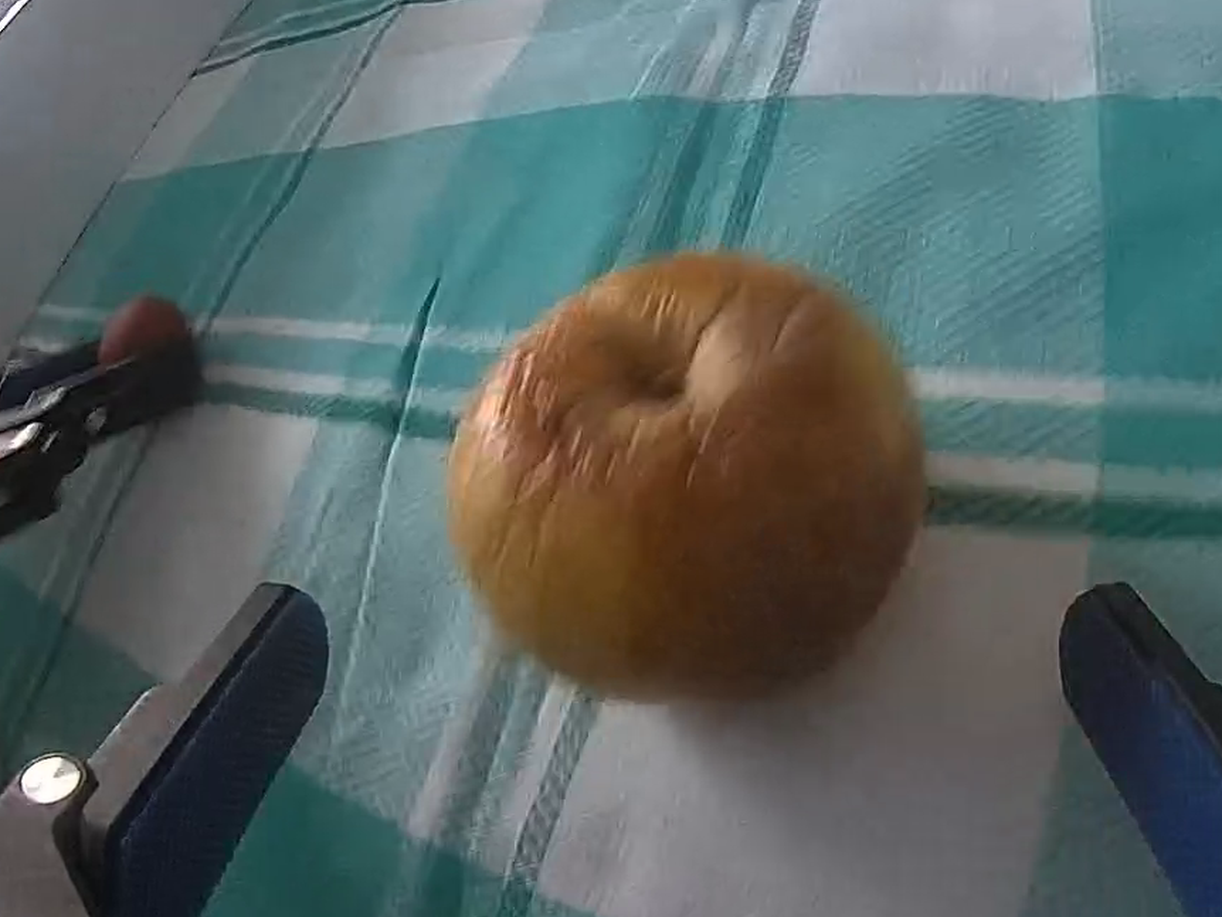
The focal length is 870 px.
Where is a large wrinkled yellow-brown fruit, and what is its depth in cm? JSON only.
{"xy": [685, 488], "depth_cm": 9.6}
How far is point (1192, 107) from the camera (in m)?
0.160
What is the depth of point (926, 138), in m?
0.180
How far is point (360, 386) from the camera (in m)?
0.200
